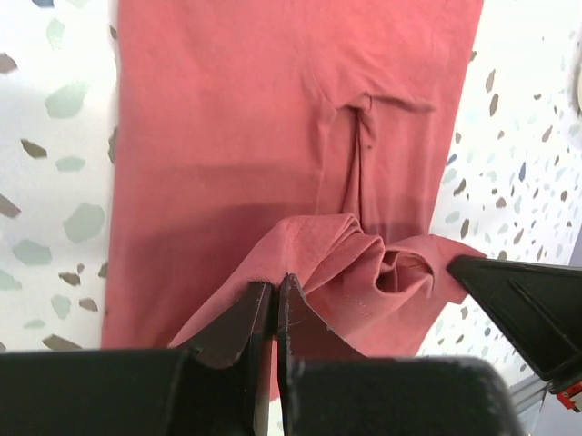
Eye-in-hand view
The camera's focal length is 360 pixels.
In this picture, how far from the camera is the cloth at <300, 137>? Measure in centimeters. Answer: 22.1 centimeters.
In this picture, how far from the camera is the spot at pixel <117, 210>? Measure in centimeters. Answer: 17.9 centimeters.
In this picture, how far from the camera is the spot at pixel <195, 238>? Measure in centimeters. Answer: 20.2 centimeters.
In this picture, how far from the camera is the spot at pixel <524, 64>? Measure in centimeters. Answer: 33.1 centimeters.
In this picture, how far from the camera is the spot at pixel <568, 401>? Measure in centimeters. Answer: 17.3 centimeters.
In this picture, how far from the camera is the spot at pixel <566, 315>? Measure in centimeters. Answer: 19.2 centimeters.
